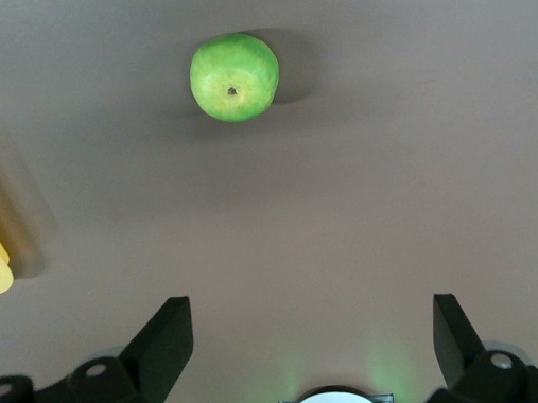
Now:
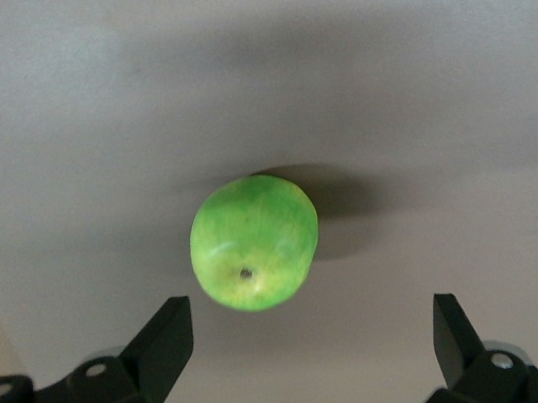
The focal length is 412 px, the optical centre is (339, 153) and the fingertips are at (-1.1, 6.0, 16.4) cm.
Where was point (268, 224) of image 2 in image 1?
[247, 56]
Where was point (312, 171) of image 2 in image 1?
[275, 32]
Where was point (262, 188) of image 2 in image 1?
[241, 37]
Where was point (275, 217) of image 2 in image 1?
[251, 53]
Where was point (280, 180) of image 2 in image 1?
[252, 37]
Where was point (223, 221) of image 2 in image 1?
[216, 54]
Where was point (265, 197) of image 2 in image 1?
[244, 41]
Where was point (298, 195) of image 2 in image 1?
[265, 47]
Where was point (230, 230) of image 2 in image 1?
[221, 59]
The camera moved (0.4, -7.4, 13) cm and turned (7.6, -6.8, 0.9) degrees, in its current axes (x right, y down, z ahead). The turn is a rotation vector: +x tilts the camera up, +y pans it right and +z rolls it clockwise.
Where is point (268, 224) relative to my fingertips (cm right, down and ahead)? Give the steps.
Same point in image 1: (247, 56)
Lens distortion: small
With the camera's turn undone = (247, 56) rotated by (-7.6, 6.8, -0.9) degrees = (298, 115)
Shift in y = 115 − 224 = -109 px
Pixels from centre = 115 − 153 = -38 px
Depth = (focal length × move down − pixels from centre × move ahead) ÷ shift = (412 × (-7.4) − (-38) × 13) ÷ (-109) = (-3048.8 − (-494)) ÷ (-109) = -2554.8 ÷ (-109) = 23.4 cm
Right of the camera = (x − centre x) × depth ÷ focal length = (268 − 339) × 23.4 ÷ 412 = -4.0 cm
Down from the camera = (y − centre y) × depth ÷ focal length = (224 − 153) × 23.4 ÷ 412 = 4.0 cm
From the fingertips = (right, down, depth) − fingertips = (-4.0, 4.0, 23.4) − (-1.1, 6.0, 16.4) = (-2.9, -2.0, 7.0) cm
Between the fingers? no
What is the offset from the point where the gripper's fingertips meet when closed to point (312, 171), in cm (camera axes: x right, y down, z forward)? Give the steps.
Same point in image 1: (275, 32)
Lens distortion: small
With the camera's turn undone = (275, 32) rotated by (-7.6, 6.8, -0.9) degrees = (324, 91)
Shift in y = 91 − 171 = -80 px
Pixels from centre = 91 − 153 = -62 px
Depth = (focal length × move down − pixels from centre × move ahead) ÷ shift = (412 × (-7.4) − (-62) × 13) ÷ (-80) = (-3048.8 − (-806)) ÷ (-80) = -2242.8 ÷ (-80) = 28.0 cm
Right of the camera = (x − centre x) × depth ÷ focal length = (312 − 339) × 28.0 ÷ 412 = -1.8 cm
Down from the camera = (y − centre y) × depth ÷ focal length = (171 − 153) × 28.0 ÷ 412 = 1.2 cm
From the fingertips = (right, down, depth) − fingertips = (-1.8, 1.2, 28.0) − (-1.1, 6.0, 16.4) = (-0.7, -4.8, 11.6) cm
Between the fingers? no
